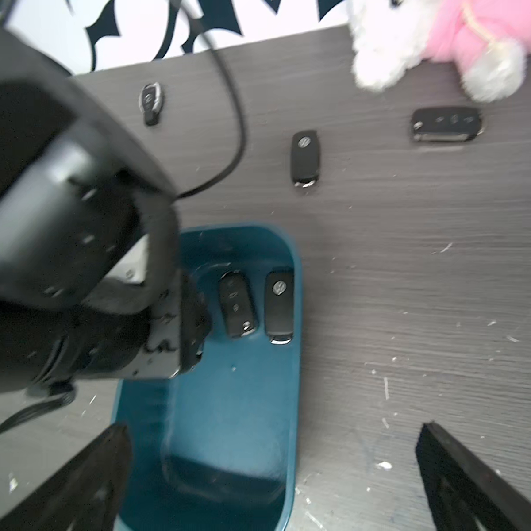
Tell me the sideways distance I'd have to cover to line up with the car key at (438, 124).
Around 16.2 centimetres to the right.
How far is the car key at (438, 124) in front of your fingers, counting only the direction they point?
Roughly 28.2 centimetres ahead of the tips.
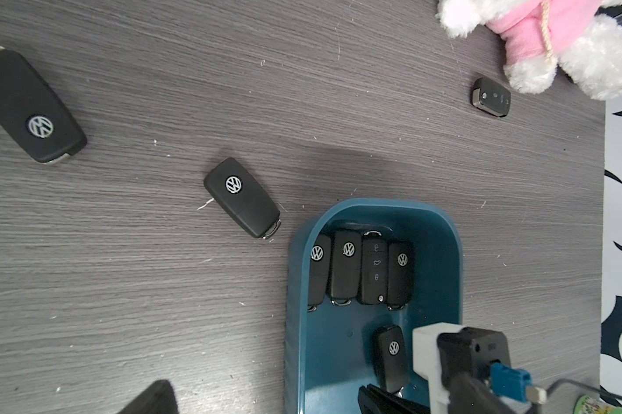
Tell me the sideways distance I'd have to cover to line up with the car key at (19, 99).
Around 18.0 centimetres to the left.
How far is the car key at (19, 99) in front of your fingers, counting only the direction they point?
Roughly 13.5 centimetres ahead of the tips.
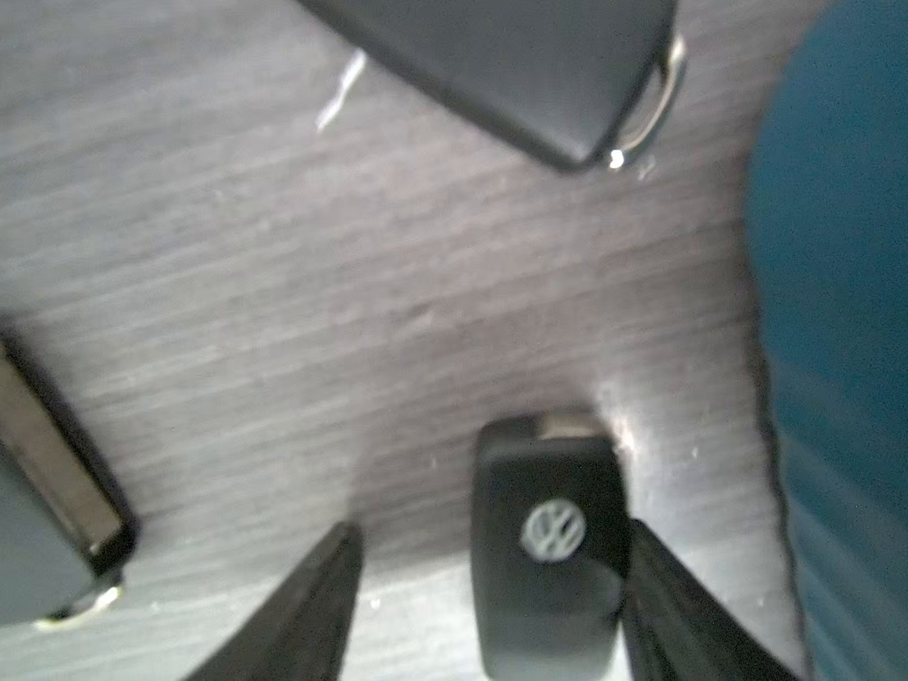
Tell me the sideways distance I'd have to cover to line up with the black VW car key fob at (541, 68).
Around 1.0 centimetres to the right.
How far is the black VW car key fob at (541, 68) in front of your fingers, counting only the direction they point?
Roughly 0.7 centimetres ahead of the tips.
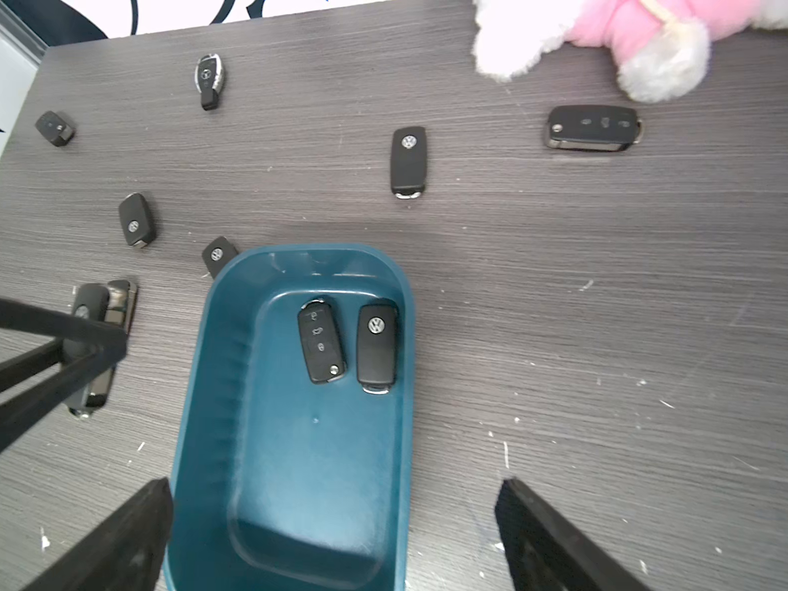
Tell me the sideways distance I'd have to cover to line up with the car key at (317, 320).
Around 2.6 centimetres to the left.
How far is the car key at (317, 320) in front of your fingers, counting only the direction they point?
Roughly 19.3 centimetres ahead of the tips.
